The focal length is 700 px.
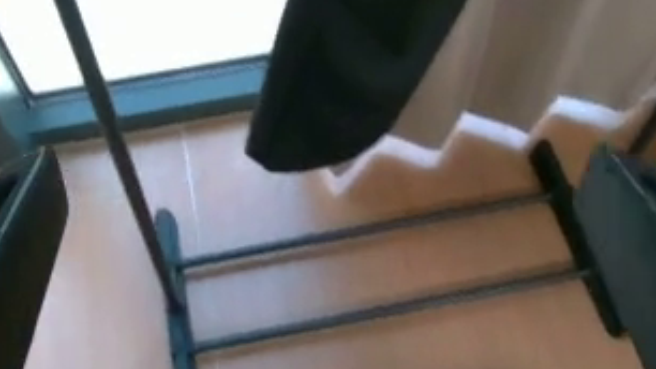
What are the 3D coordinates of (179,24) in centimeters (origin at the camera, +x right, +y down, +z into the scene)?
(-29.1, -31.0, 134.4)

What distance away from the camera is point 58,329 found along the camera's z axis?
3.882 feet

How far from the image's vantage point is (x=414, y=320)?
1226 millimetres

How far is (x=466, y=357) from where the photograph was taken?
3.928ft

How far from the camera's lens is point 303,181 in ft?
4.47

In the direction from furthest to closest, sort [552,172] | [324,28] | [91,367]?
[552,172]
[91,367]
[324,28]

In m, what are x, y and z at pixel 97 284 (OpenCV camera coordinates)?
(-0.416, 0.180, 1.228)

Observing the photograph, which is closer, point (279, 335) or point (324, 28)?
point (324, 28)

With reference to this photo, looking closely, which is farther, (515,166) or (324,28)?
(515,166)

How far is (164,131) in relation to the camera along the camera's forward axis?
1.41 meters

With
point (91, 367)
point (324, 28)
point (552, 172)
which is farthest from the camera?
point (552, 172)

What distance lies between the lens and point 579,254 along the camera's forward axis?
1297 mm

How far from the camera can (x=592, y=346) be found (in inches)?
47.98

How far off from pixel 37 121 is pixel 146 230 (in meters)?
0.52

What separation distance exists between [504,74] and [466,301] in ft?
1.41

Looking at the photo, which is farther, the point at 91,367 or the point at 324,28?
the point at 91,367

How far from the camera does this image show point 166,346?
3.861 feet

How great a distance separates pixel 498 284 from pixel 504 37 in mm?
436

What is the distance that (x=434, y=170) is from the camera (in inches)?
54.68

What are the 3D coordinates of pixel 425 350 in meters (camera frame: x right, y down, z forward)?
(0.163, 0.283, 1.200)

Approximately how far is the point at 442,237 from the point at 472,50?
1.117ft

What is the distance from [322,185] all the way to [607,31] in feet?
1.93

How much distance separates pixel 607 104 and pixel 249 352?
869 mm
